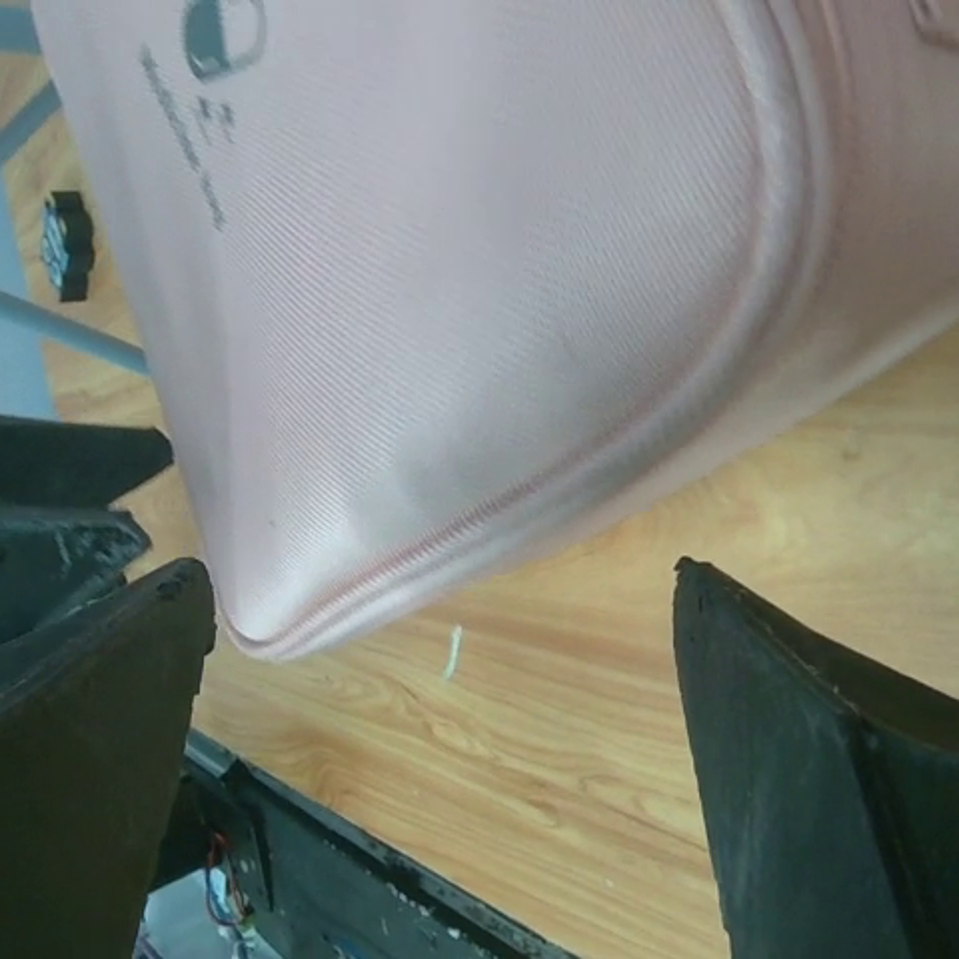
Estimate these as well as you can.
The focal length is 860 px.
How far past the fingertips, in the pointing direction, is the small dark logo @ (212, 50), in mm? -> 110 millimetres
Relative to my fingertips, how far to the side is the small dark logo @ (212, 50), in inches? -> Left 2.0 inches
